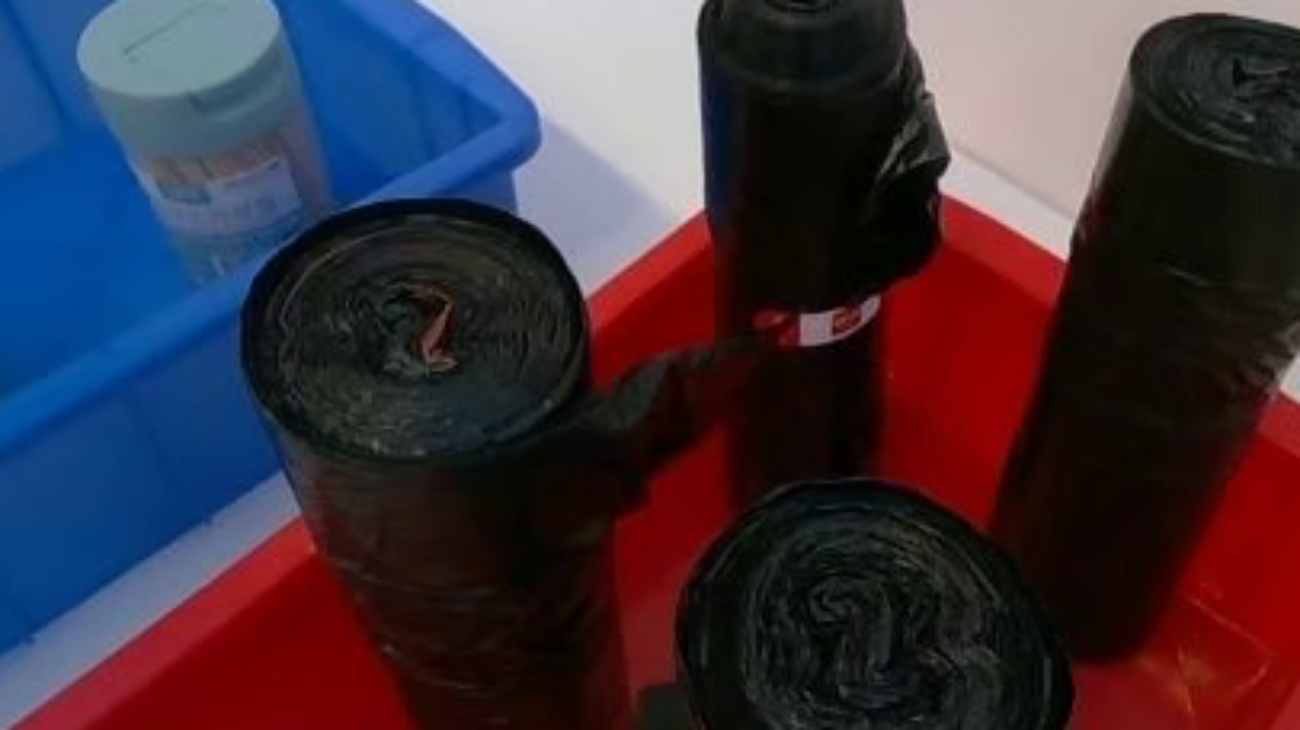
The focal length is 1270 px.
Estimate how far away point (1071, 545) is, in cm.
27.7
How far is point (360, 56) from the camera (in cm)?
36.6
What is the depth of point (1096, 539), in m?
0.271
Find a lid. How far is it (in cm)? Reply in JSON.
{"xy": [187, 62], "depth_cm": 31.5}
